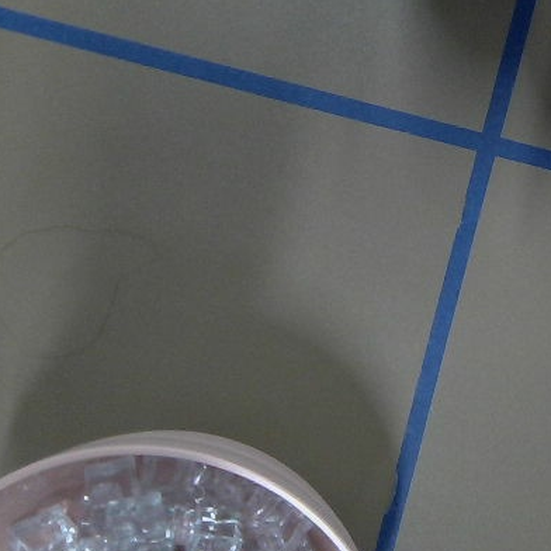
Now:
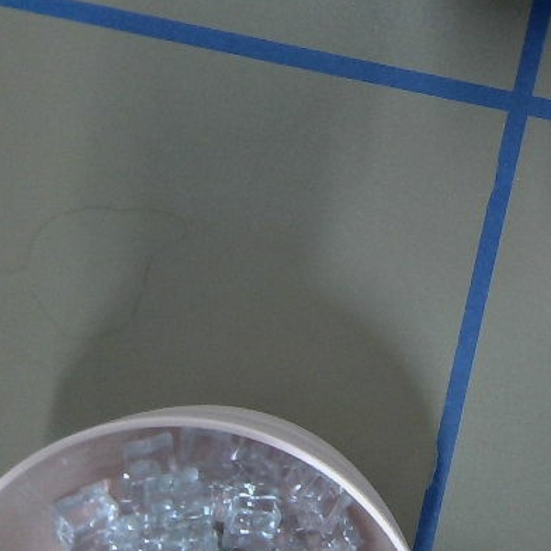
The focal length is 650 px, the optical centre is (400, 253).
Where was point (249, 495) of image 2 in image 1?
[211, 519]
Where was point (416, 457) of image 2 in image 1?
[376, 482]
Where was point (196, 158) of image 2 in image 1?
[169, 182]
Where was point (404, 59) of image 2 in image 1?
[378, 96]
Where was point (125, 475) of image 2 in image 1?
[85, 497]
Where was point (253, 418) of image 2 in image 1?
[220, 446]
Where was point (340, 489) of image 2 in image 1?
[300, 514]
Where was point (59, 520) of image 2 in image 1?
[16, 542]
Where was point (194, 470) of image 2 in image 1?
[157, 493]
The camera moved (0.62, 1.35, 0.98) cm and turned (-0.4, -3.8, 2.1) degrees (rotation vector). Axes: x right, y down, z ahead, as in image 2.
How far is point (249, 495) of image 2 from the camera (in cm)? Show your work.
Same point in image 1: (211, 519)
Lens distortion: small
With the camera's turn undone = (211, 519) rotated by (0.4, 3.8, -2.1) degrees = (267, 515)
Shift in y = 515 - 495 = 20 px
Pixels from centre = 515 - 253 = 262 px
Depth = (focal length * move down - pixels from centre * move ahead) / shift = (650 * 1.35 - 262 * 0.98) / 20 = (877.5 - 256.76) / 20 = 620.74 / 20 = 31.0 cm
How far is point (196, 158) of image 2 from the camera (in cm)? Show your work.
Same point in image 1: (169, 182)
Lens distortion: small
With the camera's turn undone = (169, 182) rotated by (0.4, 3.8, -2.1) degrees = (214, 187)
Shift in y = 187 - 158 = 29 px
Pixels from centre = 187 - 253 = -66 px
Depth = (focal length * move down - pixels from centre * move ahead) / shift = (650 * 1.35 - (-66) * 0.98) / 29 = (877.5 - (-64.68)) / 29 = 942.18 / 29 = 32.5 cm
